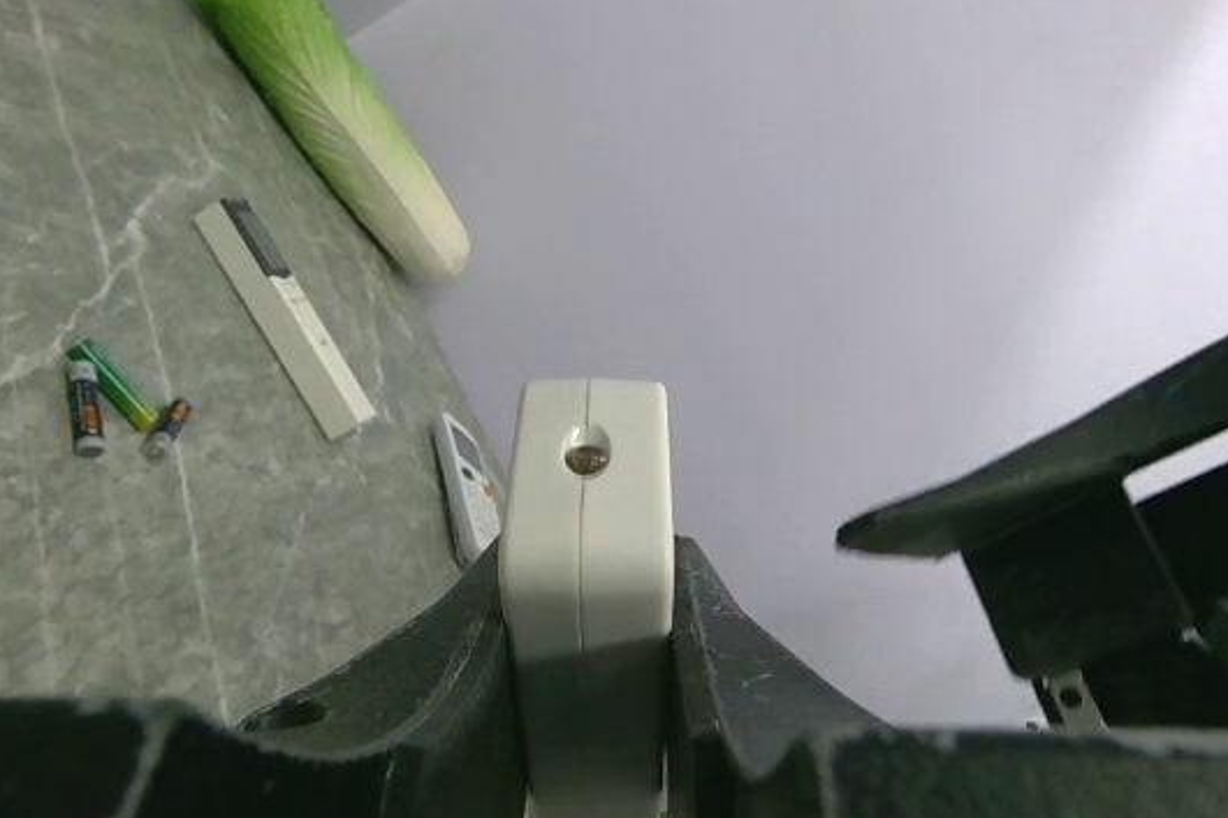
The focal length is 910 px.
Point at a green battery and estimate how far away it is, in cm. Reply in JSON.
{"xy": [140, 413], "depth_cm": 39.2}
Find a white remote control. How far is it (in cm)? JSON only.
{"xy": [473, 497], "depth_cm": 65.9}
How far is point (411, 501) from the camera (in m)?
0.61
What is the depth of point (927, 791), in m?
0.03
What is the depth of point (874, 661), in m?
0.83
